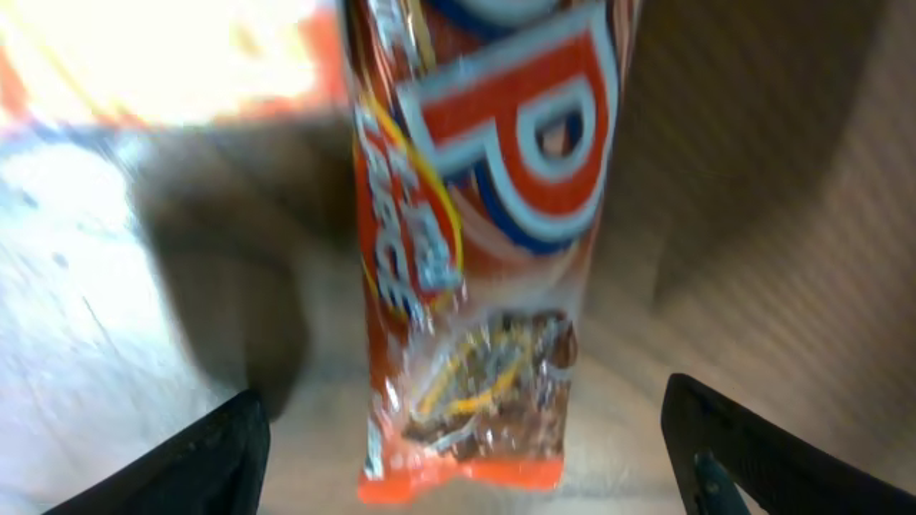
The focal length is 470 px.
### What lateral correction lines the TCP up with the snack packet near column 488, row 73 in mm? Reply in plain English.
Close to 5 millimeters right.

### Side offset from my fingertips to the wrapper near column 116, row 63 in mm? Reply in plain English.
My estimate is 47 millimeters left.

### Does the robot need to move its hand up or down, as its camera sees things, to point at the snack packet near column 488, row 73? Reply in plain English.
Shift up, then it points at the snack packet near column 488, row 73.

### Looking through the wrist camera, do I go up or down to face the wrapper near column 116, row 63 head-on? Reply in plain English.
Move up in the image.

